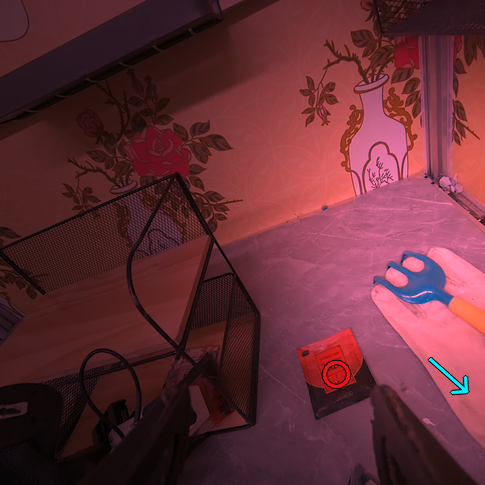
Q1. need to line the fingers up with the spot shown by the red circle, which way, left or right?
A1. From what I can see, right.

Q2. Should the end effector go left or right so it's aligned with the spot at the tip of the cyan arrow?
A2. I'd say right.

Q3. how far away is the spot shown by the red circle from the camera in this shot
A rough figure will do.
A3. It's 335 mm away.

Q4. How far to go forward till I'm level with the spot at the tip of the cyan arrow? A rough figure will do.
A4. Around 127 mm to go.

